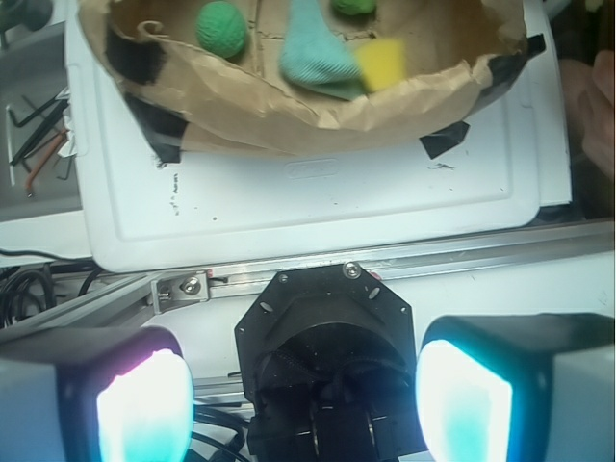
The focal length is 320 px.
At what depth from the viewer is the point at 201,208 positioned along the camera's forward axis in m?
0.222

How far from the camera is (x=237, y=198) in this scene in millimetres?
221

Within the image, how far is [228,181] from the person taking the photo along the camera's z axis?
0.727ft
